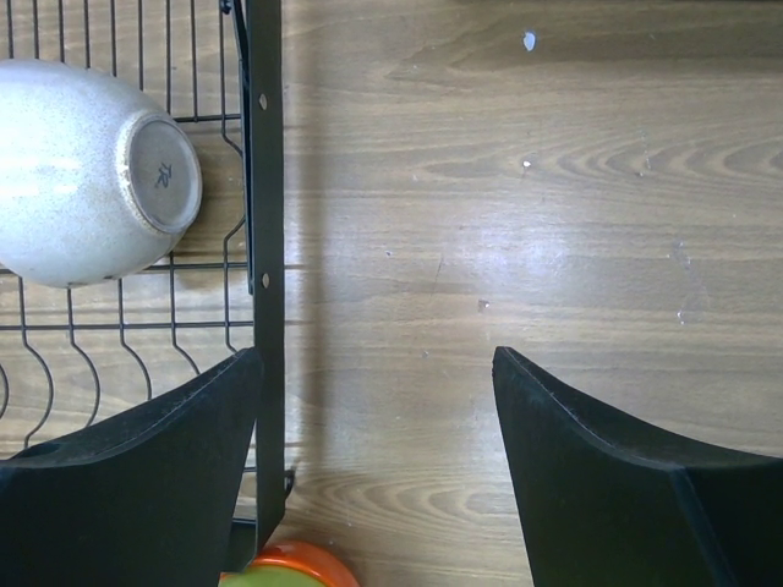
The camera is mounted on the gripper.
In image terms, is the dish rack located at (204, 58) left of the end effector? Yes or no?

yes

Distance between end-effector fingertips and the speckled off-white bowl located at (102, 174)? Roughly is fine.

roughly 6 inches

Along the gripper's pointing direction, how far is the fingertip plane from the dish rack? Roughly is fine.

roughly 9 inches

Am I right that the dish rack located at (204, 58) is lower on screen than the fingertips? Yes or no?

no

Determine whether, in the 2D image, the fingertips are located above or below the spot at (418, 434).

above

